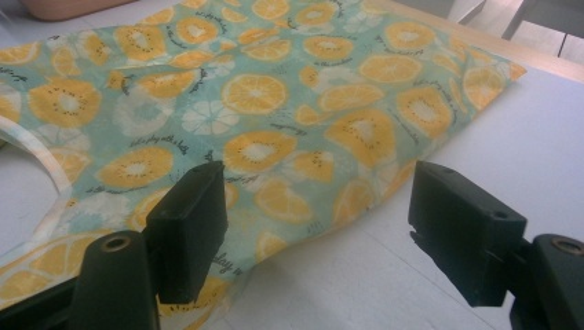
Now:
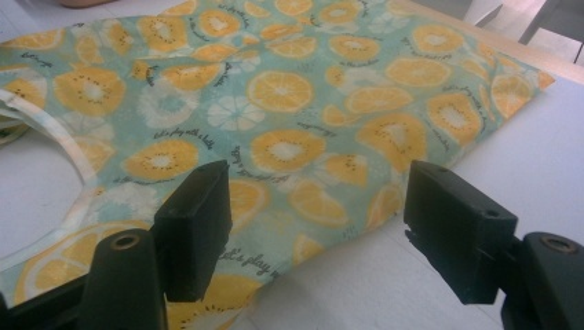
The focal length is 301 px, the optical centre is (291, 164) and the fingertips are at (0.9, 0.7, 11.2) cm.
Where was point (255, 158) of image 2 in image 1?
[227, 161]
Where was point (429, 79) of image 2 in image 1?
[400, 74]
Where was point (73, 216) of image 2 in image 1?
[44, 228]
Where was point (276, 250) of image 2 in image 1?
[239, 248]
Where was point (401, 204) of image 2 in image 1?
[373, 199]
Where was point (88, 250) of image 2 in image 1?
[56, 261]
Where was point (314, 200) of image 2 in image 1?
[279, 197]
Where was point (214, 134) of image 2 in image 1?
[188, 139]
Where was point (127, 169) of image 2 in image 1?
[101, 179]
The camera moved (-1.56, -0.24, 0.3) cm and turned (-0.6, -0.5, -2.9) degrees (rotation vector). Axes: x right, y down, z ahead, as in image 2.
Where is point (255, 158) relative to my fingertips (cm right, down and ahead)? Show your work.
Same point in image 1: (227, 161)
Lens distortion: small
Without the rotation = (227, 161) rotated by (0.6, 0.5, 2.9) degrees = (230, 155)
Parallax in x = 230 − 255 = -25 px
Pixels from centre = 230 − 291 = -61 px
Depth = (focal length × move right − pixels from centre × move ahead) ÷ parallax = (301 × (-1.56) − (-61) × 0.3) ÷ (-25) = (-469.56 − (-18.3)) ÷ (-25) = -451.26 ÷ (-25) = 18.1 cm
Right of the camera = (x − centre x) × depth ÷ focal length = (255 − 291) × 18.1 ÷ 301 = -2.2 cm
Down from the camera = (y − centre y) × depth ÷ focal length = (158 − 164) × 18.1 ÷ 301 = -0.4 cm
From the fingertips = (right, down, depth) − fingertips = (-2.2, -0.4, 18.1) − (0.9, 0.7, 11.2) = (-3.1, -1.1, 6.9) cm
Is that point where the fingertips would close? no
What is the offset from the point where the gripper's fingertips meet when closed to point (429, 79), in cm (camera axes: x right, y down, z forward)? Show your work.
Same point in image 1: (400, 74)
Lens distortion: small
Without the rotation = (400, 74) rotated by (0.6, 0.5, 2.9) degrees = (408, 76)
Parallax in x = 408 − 429 = -21 px
Pixels from centre = 408 − 291 = 117 px
Depth = (focal length × move right − pixels from centre × move ahead) ÷ parallax = (301 × (-1.56) − 117 × 0.3) ÷ (-21) = (-469.56 − 35.1) ÷ (-21) = -504.66 ÷ (-21) = 24.0 cm
Right of the camera ≈ 11.1 cm
Down from the camera ≈ -6.9 cm
From the fingertips = (right, down, depth) − fingertips = (11.1, -6.9, 24.0) − (0.9, 0.7, 11.2) = (10.2, -7.6, 12.8) cm
Is that point where the fingertips would close? no
